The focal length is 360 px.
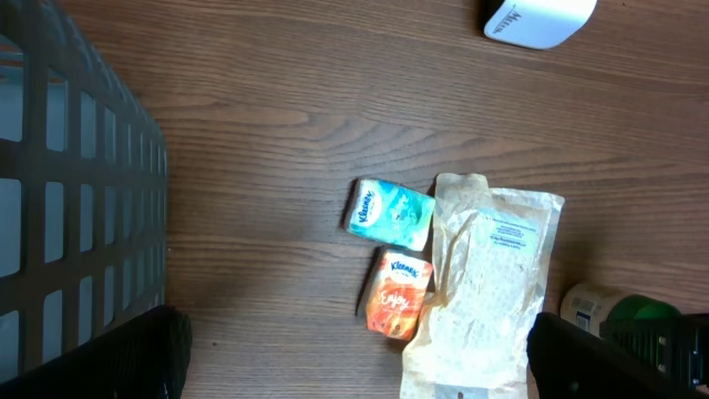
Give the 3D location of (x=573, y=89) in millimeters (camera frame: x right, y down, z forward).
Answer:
(243, -125, 401)

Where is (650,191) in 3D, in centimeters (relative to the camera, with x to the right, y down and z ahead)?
(35.0, -1.1, 42.3)

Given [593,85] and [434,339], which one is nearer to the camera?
[434,339]

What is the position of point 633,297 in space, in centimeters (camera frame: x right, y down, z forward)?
(26.0, 9.1, 33.5)

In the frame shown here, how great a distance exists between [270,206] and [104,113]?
18.3cm

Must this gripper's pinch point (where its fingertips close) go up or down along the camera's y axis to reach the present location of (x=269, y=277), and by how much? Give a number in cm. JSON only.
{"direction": "down", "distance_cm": 3.8}

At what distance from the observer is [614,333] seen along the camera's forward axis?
322 mm

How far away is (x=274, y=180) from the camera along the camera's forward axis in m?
0.34

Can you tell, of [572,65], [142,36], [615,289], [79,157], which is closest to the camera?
[79,157]

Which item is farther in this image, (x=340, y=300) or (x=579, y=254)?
(x=579, y=254)

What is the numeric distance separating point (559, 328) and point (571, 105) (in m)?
0.40

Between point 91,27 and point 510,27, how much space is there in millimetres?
382

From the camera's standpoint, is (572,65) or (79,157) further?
(572,65)

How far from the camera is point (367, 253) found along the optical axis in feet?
1.16

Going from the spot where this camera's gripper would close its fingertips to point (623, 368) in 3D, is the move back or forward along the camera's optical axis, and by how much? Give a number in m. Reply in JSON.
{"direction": "back", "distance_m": 0.030}

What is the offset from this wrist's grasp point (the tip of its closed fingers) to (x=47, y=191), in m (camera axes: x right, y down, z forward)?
(-0.098, -0.037, 0.019)

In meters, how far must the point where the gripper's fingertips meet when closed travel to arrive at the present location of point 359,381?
0.30

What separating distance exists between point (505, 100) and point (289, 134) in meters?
0.23

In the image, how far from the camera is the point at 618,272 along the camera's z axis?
1.361 ft

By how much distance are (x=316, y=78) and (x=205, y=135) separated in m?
0.12

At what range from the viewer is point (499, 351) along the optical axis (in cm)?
35.0

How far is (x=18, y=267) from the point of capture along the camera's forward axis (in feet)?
0.33

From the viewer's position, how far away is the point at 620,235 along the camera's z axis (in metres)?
0.41

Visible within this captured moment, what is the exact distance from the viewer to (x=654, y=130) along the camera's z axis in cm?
42.4

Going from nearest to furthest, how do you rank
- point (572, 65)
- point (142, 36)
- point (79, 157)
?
1. point (79, 157)
2. point (142, 36)
3. point (572, 65)

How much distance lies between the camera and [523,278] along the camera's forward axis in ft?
1.16

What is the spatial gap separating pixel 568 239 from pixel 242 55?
0.39m
